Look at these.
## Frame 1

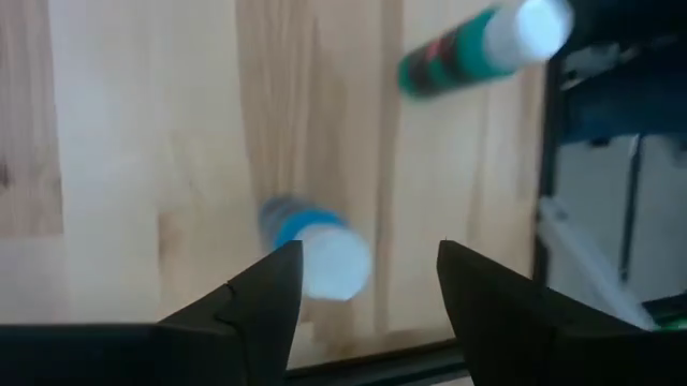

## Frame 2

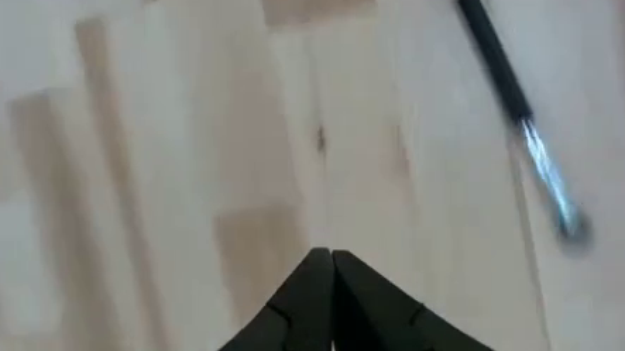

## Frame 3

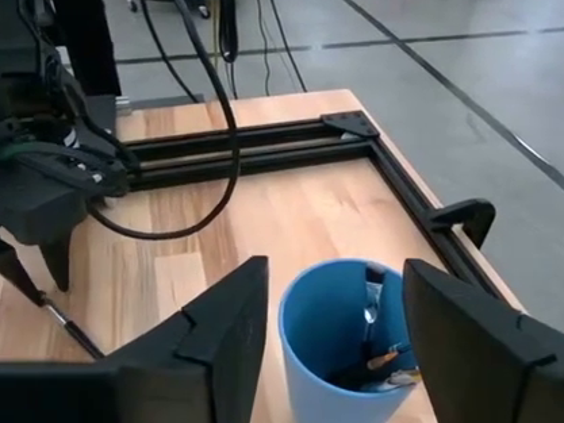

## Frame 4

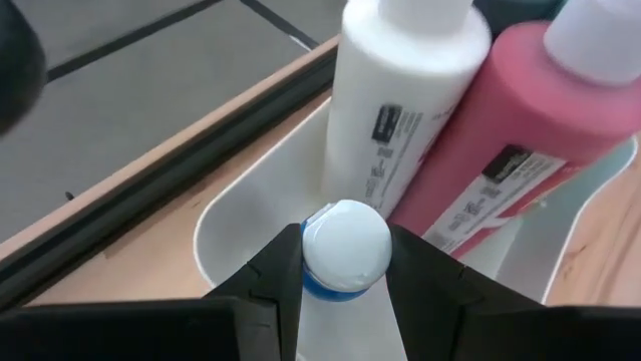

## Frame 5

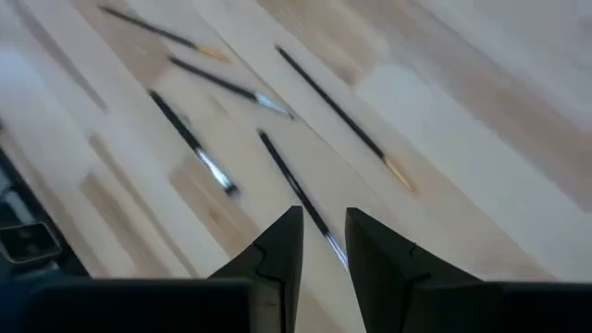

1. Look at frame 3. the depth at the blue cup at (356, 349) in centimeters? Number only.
29.2
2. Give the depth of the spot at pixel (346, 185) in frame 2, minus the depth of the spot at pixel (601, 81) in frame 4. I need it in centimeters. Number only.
11.2
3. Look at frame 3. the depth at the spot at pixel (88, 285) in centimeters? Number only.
40.1
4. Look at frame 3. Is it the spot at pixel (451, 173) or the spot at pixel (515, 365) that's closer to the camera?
spot at pixel (515, 365)
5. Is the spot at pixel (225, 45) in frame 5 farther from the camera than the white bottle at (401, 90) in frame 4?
Yes.
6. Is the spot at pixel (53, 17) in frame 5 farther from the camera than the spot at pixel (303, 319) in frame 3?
Yes.
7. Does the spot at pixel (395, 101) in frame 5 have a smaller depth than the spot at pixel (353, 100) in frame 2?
No.
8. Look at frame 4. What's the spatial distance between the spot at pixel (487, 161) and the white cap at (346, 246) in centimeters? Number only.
5.9
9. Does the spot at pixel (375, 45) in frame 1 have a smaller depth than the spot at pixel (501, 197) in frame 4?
No.
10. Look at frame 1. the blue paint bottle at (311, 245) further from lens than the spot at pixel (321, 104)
No.
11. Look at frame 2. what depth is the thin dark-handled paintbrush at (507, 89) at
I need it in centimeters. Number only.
18.9
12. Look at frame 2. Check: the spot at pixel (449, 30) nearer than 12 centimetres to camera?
No.
